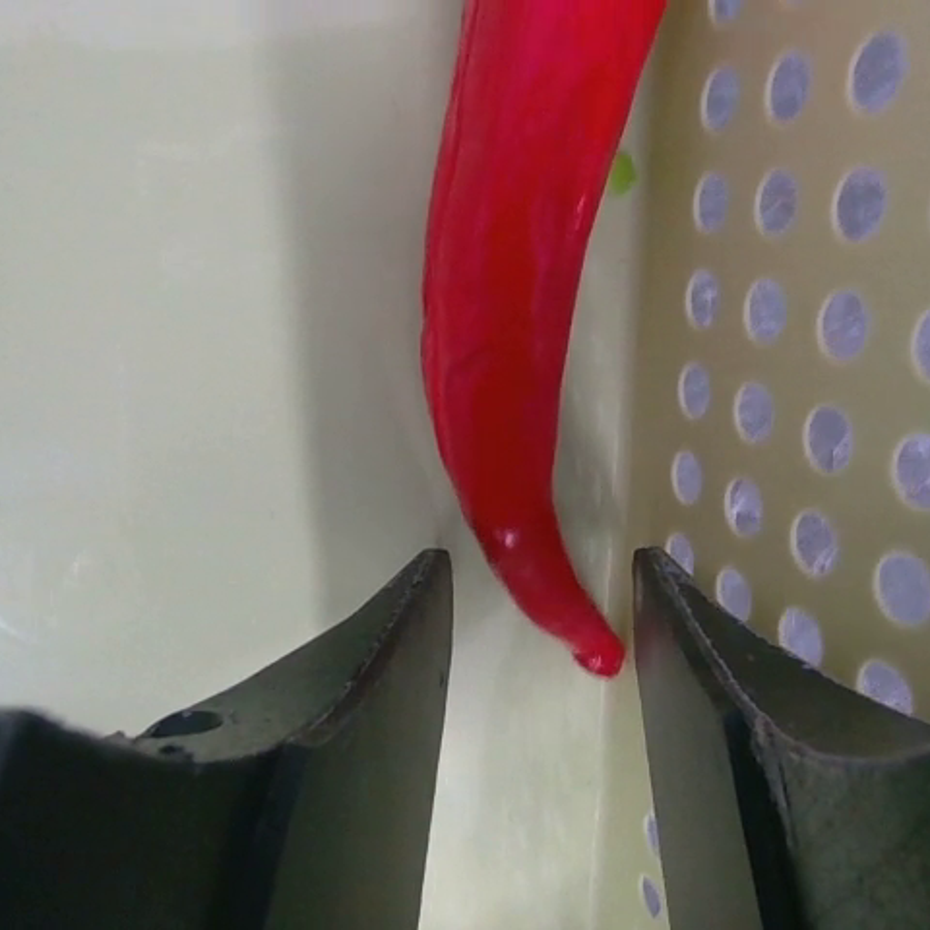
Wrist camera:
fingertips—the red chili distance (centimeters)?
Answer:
Roughly 8.2 cm
